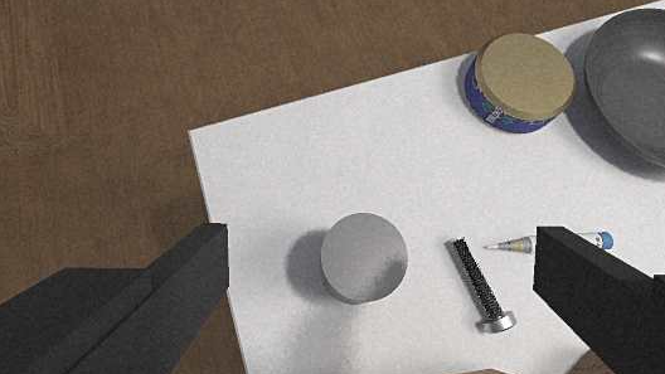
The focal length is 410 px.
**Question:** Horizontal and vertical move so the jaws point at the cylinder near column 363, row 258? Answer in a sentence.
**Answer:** You point straight at the cylinder near column 363, row 258 after moving 0.003 m to the left and 0.037 m down.

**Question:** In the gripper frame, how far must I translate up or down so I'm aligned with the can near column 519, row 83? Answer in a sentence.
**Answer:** In the eye-in-hand camera, the up/down gap between the gripper's aim and the can near column 519, row 83 is 0.069 m up.

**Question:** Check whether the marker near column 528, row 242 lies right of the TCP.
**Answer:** yes

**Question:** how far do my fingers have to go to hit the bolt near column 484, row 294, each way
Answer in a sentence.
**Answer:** Using the gripper's own axes, the move from the fingertips to the bolt near column 484, row 294 is 0.085 m to the right, 0.082 m down and 0.144 m forward.

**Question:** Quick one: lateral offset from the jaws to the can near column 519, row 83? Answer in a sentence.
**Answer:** For the fingers to line up with the can near column 519, row 83, the hand should shift 0.127 m to the right.

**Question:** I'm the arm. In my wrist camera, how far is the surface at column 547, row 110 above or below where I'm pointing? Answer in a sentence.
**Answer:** In the gripper's frame, the surface at column 547, row 110 sits relative to its pointing line, up or down, at 0.047 m up.

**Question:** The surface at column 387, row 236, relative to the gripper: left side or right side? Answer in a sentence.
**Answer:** In the photo, the surface at column 387, row 236 is found to the right of the gripper.

